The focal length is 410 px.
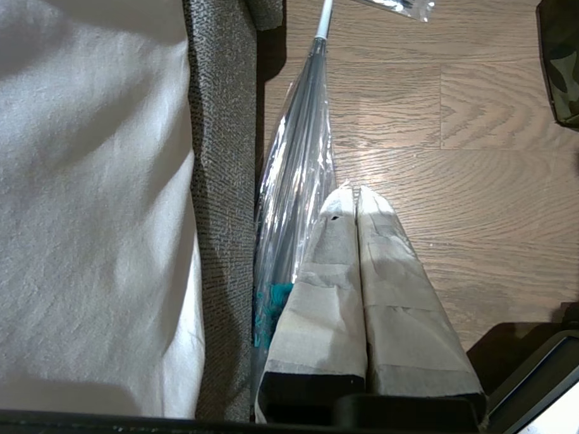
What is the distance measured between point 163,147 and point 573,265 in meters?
0.577

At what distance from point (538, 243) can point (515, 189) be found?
0.082 metres

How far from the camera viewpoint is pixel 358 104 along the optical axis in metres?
0.606

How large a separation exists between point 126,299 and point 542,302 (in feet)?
1.854

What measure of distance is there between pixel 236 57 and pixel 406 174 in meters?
0.306

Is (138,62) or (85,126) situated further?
(138,62)

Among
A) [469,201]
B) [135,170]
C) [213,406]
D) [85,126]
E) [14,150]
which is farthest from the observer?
[469,201]

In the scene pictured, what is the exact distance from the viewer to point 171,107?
0.812 feet

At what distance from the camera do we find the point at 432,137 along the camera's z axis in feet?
1.935

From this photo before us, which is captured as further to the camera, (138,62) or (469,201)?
(469,201)

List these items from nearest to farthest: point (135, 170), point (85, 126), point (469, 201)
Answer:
point (85, 126), point (135, 170), point (469, 201)

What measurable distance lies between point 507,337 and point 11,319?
1.939ft

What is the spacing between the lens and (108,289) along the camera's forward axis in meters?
0.191

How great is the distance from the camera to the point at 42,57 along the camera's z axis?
160 mm

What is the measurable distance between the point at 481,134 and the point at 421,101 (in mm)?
99

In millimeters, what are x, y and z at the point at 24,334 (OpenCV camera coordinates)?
(-92, 41, 150)

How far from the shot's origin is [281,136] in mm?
593

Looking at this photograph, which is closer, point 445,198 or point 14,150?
point 14,150

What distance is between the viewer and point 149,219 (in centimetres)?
22.5

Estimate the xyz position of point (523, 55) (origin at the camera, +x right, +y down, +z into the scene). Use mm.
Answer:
(341, -236, 584)

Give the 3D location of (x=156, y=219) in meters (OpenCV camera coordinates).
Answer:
(-0.072, 0.002, 0.231)

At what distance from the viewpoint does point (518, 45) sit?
586 millimetres

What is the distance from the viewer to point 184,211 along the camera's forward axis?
0.261 metres
